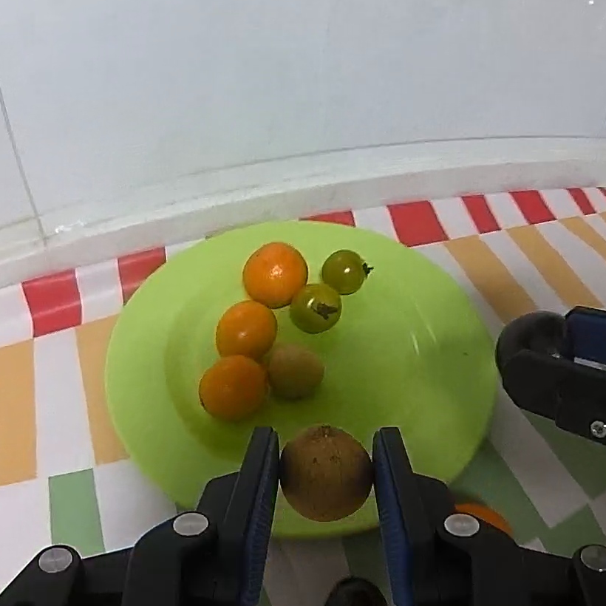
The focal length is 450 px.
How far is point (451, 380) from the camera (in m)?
0.243
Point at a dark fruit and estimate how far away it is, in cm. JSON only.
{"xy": [352, 604], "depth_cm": 15.4}
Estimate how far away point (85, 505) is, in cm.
19.3
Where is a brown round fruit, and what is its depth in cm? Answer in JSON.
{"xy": [327, 474], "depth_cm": 10.7}
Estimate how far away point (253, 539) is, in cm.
7.9
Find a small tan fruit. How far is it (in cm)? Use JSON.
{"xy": [295, 370], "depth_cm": 22.9}
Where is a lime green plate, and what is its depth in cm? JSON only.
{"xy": [404, 341], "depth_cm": 26.9}
